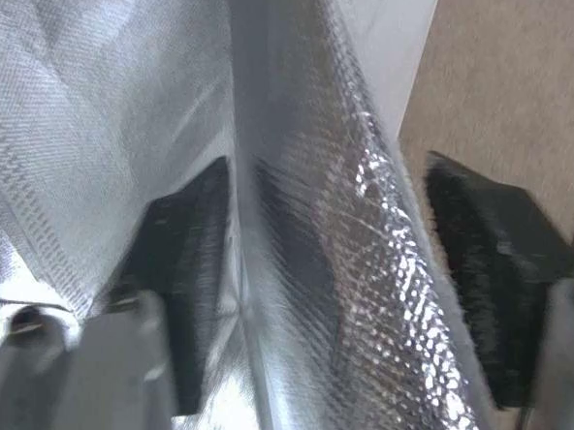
- i need the depth for pixel (465, 84)
Reply in plain English.
- Maybe 523 mm.
- distance pixel (559, 53) and pixel (455, 131)
Reply in plain English.
- Around 188 mm, point to point.
- What's the distance to pixel (559, 53) from the camera position? Reply in plain English.
- The camera is 563 mm from pixel (559, 53).
- Pixel (418, 103) is how far from pixel (465, 84)? Reply in plain English.
- 66 mm
- Find the real distance, not the image one, between pixel (516, 149) and pixel (543, 60). Reply in plain English.
- About 130 mm apart.
- Let me know the depth of pixel (543, 60). Reply in plain English.
- 555 mm.
- is the camera less than 240 mm away from pixel (455, 131)
(Y/N)
- N
- Could you estimate how far pixel (418, 103) is from the camera? Reply in plain English.
- 503 mm or so.
